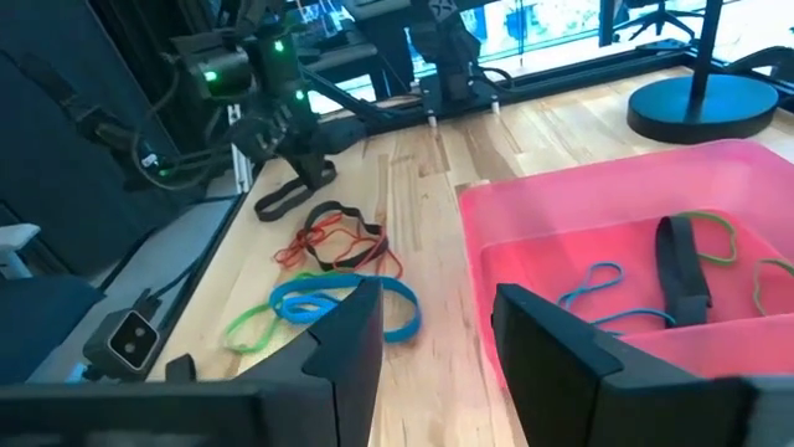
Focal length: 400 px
Distance of the black strap at column 682, row 279 from the gripper fingertips? Answer in centimetres. Use a full sentence. -> The distance from the fingertips to the black strap at column 682, row 279 is 28 cm.
do i go right to grab the pink bin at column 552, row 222? -> yes
Along the gripper's pointing direction, how far is the fingertip plane from the pink bin? Answer in centimetres. Use a full sentence. -> Ignoring sideways offset, the pink bin is ahead of the fingertips along the gripper's axis by 27 cm.
